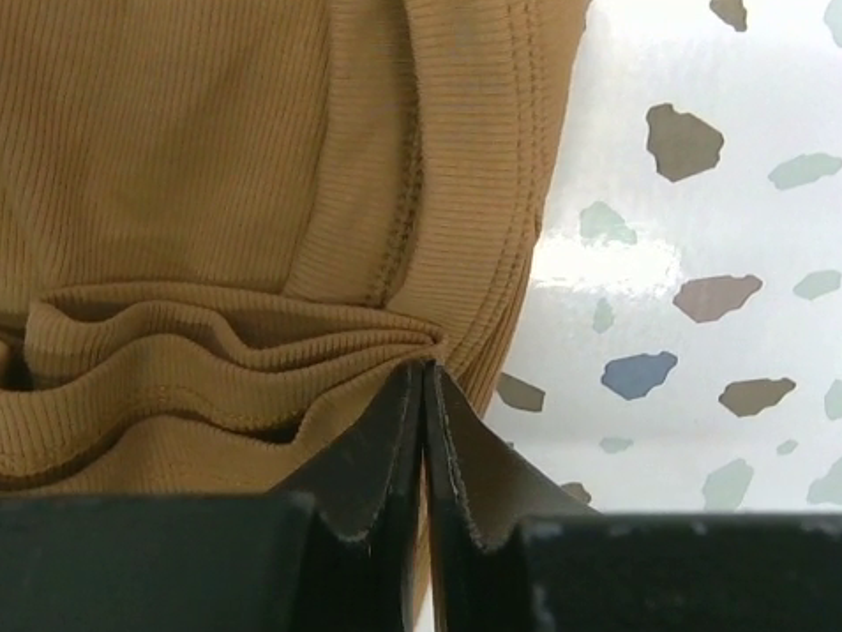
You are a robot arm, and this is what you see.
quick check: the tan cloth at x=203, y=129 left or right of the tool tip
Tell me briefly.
My answer: left.
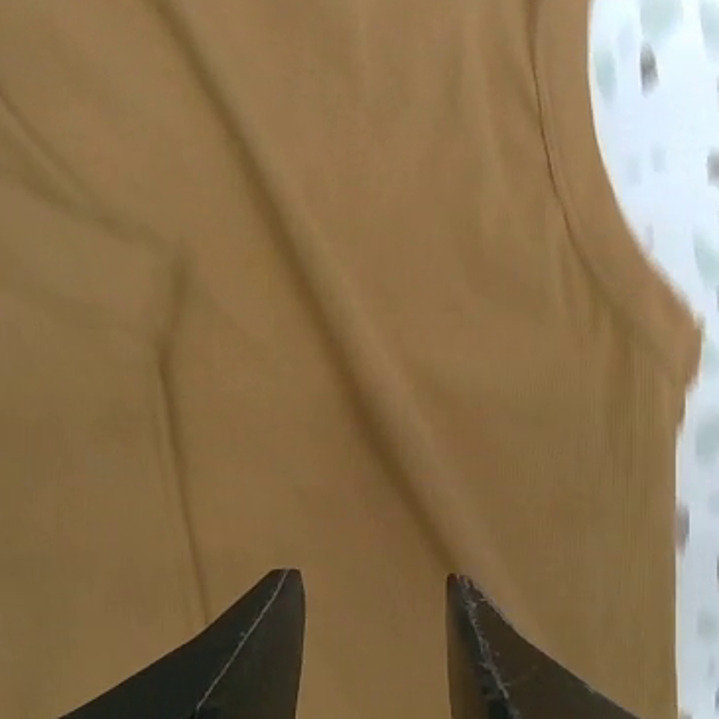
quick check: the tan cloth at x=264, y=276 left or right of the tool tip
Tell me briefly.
My answer: left.
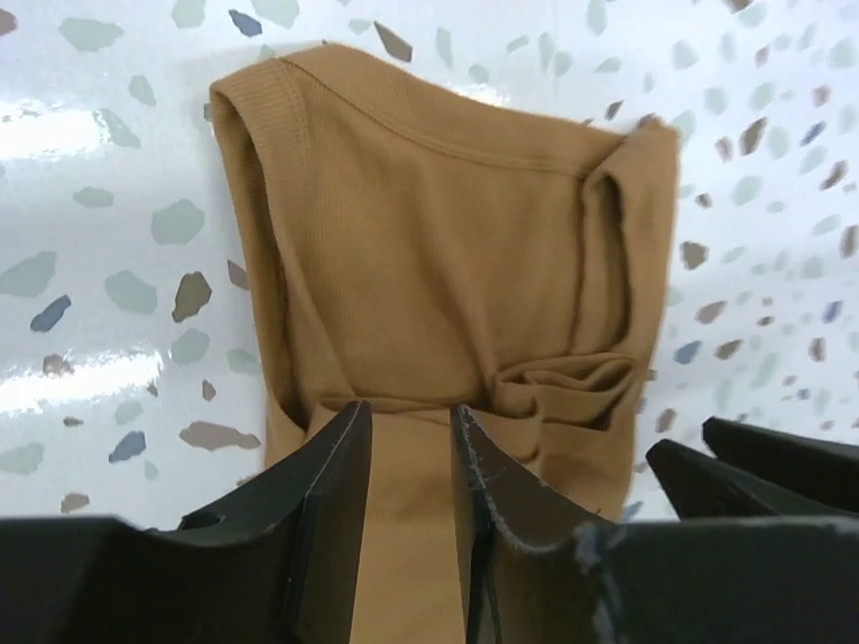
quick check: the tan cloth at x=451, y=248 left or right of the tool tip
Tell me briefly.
My answer: right.
